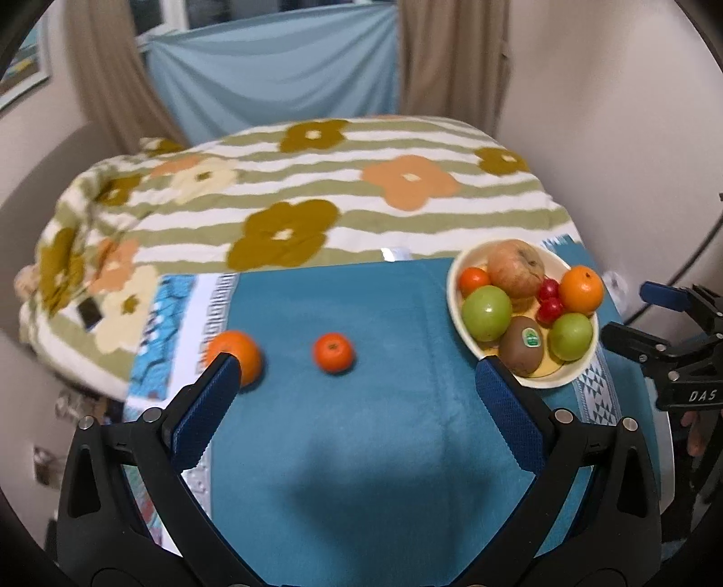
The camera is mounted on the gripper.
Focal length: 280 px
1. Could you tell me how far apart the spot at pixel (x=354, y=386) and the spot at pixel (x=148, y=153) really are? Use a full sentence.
In the real scene, the spot at pixel (x=354, y=386) and the spot at pixel (x=148, y=153) are separated by 162.7 centimetres, point to point.
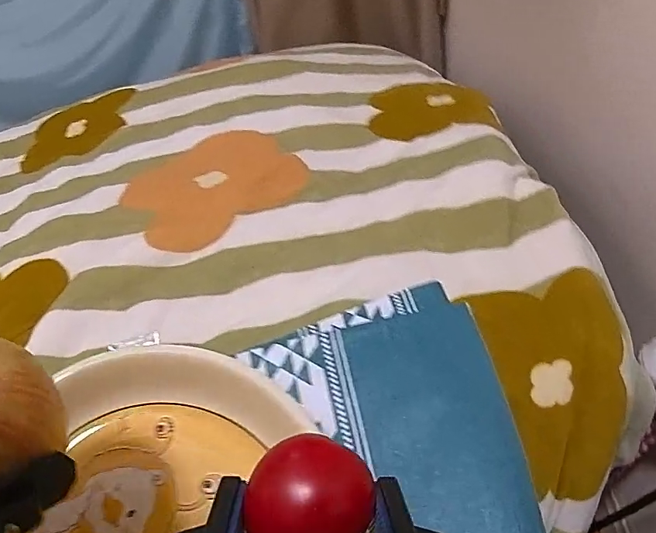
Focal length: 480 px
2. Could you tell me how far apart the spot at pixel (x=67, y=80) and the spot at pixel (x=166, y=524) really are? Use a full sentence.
In the real scene, the spot at pixel (x=67, y=80) and the spot at pixel (x=166, y=524) are separated by 144.1 centimetres, point to point.
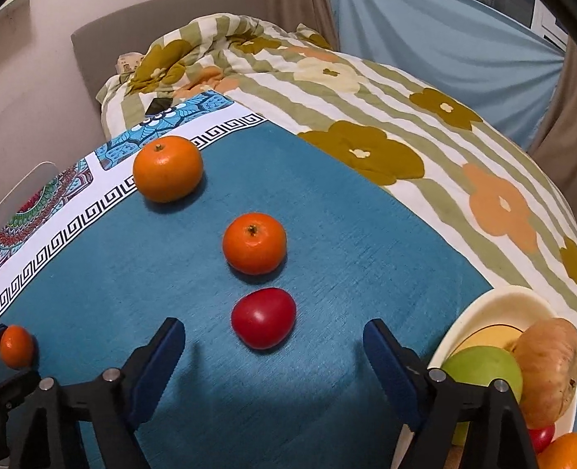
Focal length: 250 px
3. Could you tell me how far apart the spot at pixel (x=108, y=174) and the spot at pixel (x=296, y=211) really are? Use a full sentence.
In the real scene, the spot at pixel (x=108, y=174) and the spot at pixel (x=296, y=211) are separated by 20.3 centimetres, point to point.
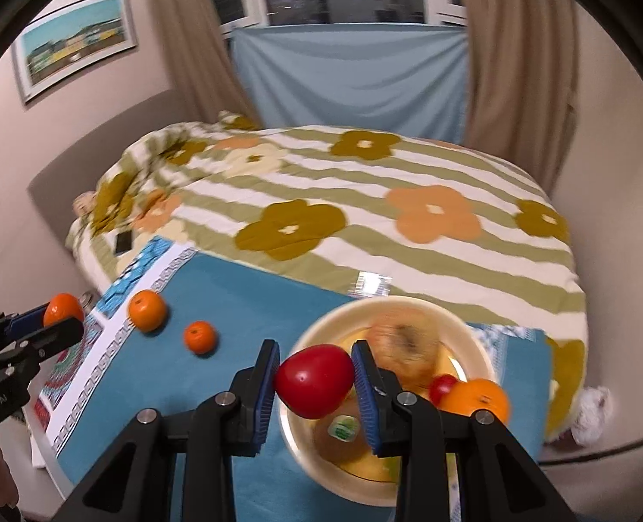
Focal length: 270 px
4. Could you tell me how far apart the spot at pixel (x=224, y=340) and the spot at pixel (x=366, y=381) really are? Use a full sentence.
In the real scene, the spot at pixel (x=224, y=340) and the spot at pixel (x=366, y=381) are separated by 24.3 centimetres, point to point.
